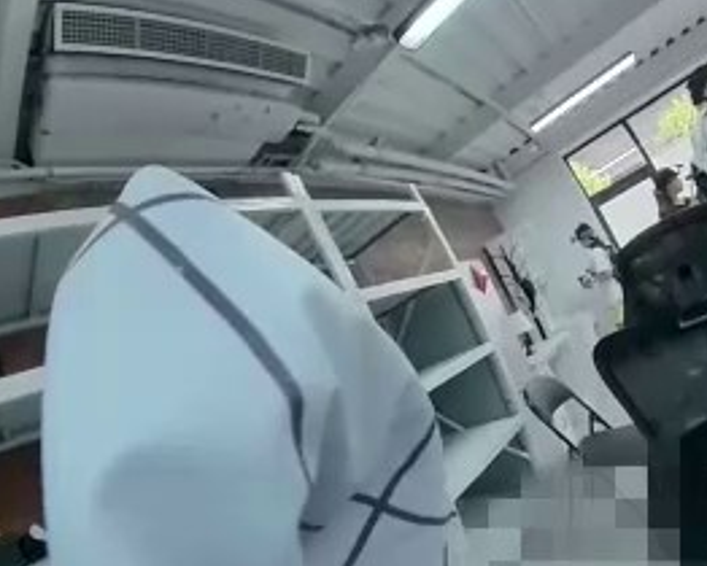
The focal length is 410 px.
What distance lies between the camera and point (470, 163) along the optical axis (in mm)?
5213

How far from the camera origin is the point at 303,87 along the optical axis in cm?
260.9

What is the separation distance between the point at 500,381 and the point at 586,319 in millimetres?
2758

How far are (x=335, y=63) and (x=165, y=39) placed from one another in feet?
4.32

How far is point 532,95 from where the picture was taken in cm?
377.6

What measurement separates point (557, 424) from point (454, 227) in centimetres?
239.6

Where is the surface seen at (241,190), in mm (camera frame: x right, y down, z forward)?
(-635, -572, 2431)

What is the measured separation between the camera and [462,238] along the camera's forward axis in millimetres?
4673

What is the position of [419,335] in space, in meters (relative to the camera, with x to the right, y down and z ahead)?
(0.404, 0.308, 2.570)

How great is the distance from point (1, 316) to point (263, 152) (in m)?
1.77

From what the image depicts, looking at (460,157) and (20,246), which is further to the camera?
(460,157)

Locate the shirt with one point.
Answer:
(206, 491)

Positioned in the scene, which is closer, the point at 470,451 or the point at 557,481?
the point at 470,451

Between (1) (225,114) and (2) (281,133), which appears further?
(2) (281,133)

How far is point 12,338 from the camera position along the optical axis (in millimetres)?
1143

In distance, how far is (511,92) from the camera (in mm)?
3837

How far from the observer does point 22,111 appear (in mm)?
1392

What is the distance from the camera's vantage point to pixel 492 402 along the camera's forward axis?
7.694 ft
